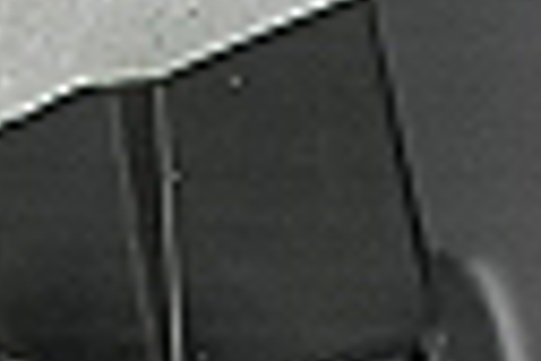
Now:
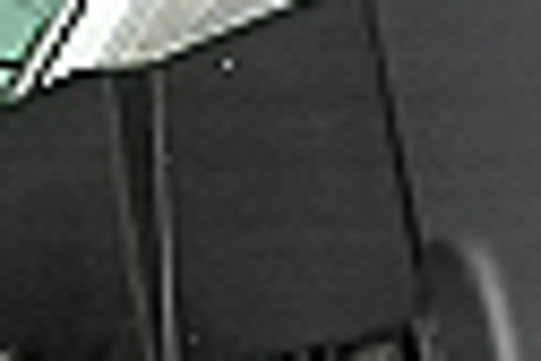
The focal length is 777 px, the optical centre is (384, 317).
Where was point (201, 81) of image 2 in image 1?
[207, 98]
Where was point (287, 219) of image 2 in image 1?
[303, 230]
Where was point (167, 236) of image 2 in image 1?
[183, 250]
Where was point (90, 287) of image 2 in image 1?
[107, 302]
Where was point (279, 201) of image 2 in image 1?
[294, 214]
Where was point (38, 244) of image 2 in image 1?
[55, 261]
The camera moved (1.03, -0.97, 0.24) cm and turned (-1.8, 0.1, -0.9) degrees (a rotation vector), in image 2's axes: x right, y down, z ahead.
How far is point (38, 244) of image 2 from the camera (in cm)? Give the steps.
Same point in image 1: (55, 261)
Lens distortion: small
With the camera's turn undone = (55, 261) rotated by (1.8, -0.1, 0.9) degrees = (54, 231)
Parallax in x = 54 - 38 = 16 px
Pixels from centre = 54 - 384 = -330 px
Depth = (focal length × move right - pixels from centre × move ahead) / parallax = (777 × 1.03 - (-330) × 0.24) / 16 = (800.31 - (-79.2)) / 16 = 879.51 / 16 = 55.0 cm
